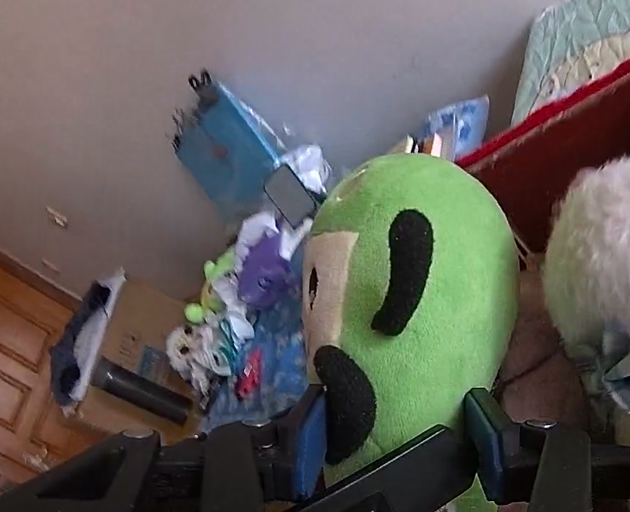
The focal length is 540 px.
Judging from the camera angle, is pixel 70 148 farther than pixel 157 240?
No

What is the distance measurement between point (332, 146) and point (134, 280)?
0.60 m

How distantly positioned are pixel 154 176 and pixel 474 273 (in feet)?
3.79

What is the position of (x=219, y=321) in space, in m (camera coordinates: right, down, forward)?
(-0.170, 0.114, 0.940)

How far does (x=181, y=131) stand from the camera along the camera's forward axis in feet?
3.20

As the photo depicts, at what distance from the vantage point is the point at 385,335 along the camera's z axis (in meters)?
0.13

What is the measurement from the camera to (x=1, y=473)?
2.11m

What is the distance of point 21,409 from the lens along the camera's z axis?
225.5 centimetres

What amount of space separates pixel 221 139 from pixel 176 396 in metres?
0.49

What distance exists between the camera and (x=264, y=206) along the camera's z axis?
2.900 ft

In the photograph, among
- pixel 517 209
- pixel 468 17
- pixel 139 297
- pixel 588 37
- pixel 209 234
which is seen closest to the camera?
pixel 517 209

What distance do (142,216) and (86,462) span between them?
1.39 metres

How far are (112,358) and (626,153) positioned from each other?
114.1 centimetres

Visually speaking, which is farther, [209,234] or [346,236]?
[209,234]

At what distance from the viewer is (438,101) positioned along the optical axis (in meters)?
0.74

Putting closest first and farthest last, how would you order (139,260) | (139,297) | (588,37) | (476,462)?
(476,462) < (588,37) < (139,297) < (139,260)

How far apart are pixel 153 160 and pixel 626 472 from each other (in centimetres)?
117.1

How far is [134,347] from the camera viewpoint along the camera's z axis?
46.29 inches

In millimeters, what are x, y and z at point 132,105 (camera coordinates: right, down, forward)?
(-365, -292, 997)

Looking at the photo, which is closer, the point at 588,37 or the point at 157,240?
the point at 588,37

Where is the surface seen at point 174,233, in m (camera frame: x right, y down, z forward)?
(-0.378, -0.059, 1.416)

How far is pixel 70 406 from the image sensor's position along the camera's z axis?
1073 millimetres

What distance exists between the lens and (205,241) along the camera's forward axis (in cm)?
138.0
